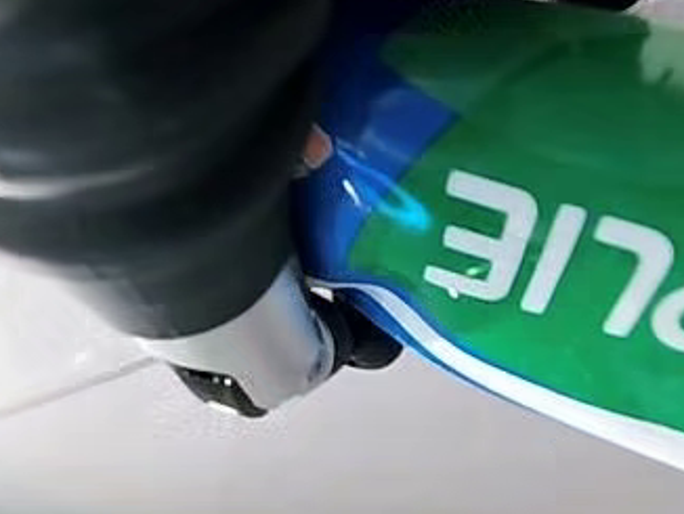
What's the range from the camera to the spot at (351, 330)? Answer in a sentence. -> The distance between the lens and the spot at (351, 330) is 0.11 m.
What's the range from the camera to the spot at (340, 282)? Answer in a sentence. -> The distance between the lens and the spot at (340, 282) is 0.10 m.
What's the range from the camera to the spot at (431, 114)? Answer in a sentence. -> The distance between the lens and the spot at (431, 114) is 0.08 m.
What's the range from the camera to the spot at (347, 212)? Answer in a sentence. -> The distance between the lens and the spot at (347, 212) is 0.09 m.
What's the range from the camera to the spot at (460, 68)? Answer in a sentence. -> The distance between the lens and the spot at (460, 68) is 0.09 m.
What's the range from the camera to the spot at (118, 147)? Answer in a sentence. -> The distance between the lens and the spot at (118, 147) is 0.06 m.
